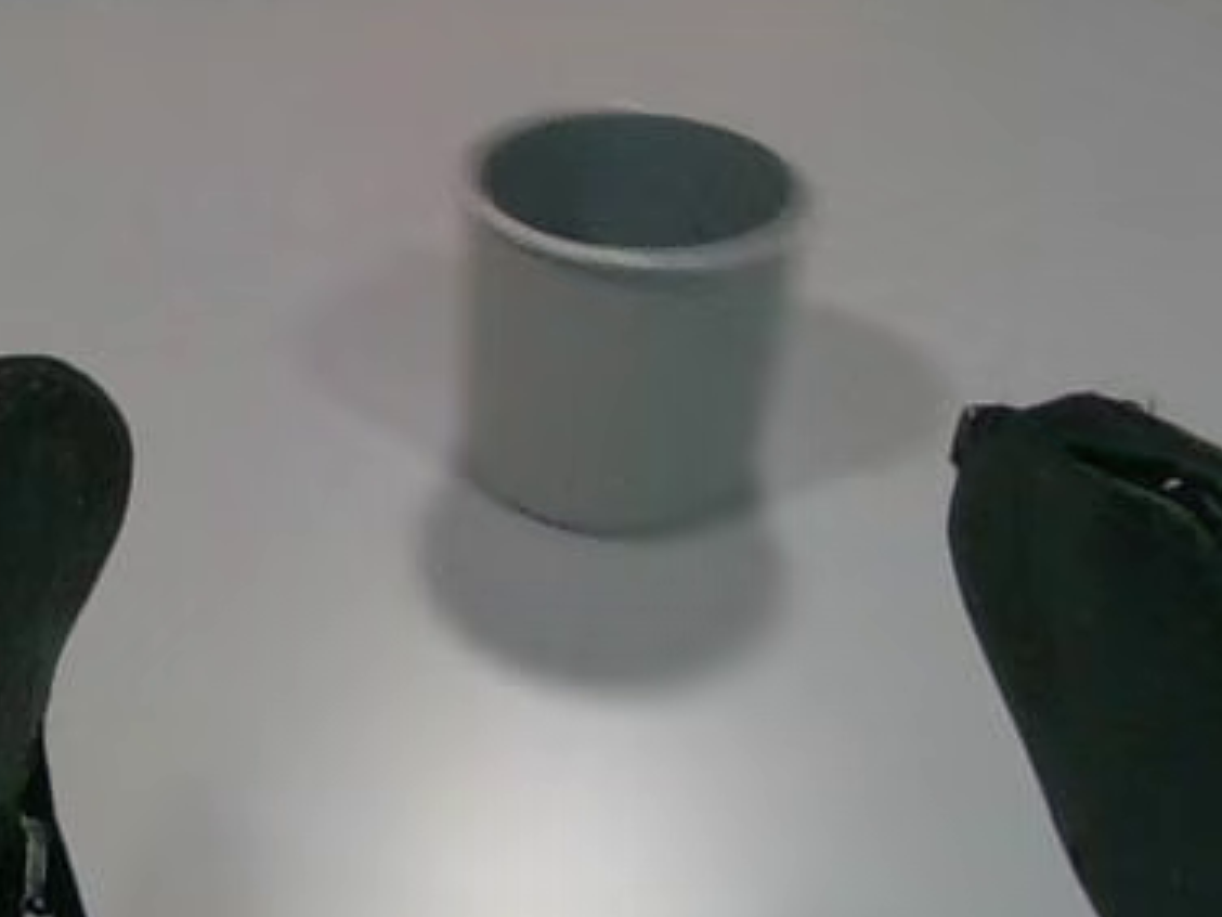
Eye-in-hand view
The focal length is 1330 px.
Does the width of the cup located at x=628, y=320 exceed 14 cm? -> No.
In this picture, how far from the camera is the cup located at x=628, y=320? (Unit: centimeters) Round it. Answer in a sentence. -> The cup located at x=628, y=320 sits 28 cm from the camera.
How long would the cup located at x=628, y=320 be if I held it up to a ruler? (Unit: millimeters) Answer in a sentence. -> Lengthwise, the cup located at x=628, y=320 comes in at around 102 mm.
